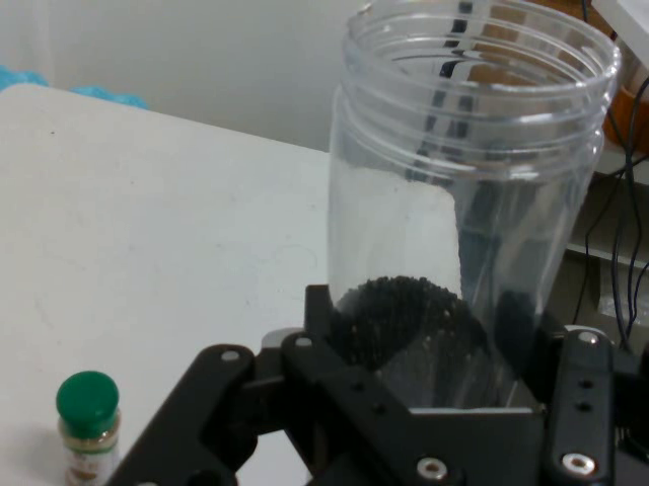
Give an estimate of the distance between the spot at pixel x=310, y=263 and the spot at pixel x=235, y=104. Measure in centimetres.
54 cm
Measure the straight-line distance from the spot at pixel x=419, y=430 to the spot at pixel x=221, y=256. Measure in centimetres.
56 cm
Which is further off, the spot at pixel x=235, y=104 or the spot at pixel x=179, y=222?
the spot at pixel x=235, y=104
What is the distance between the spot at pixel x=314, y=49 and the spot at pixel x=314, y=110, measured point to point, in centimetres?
11 cm
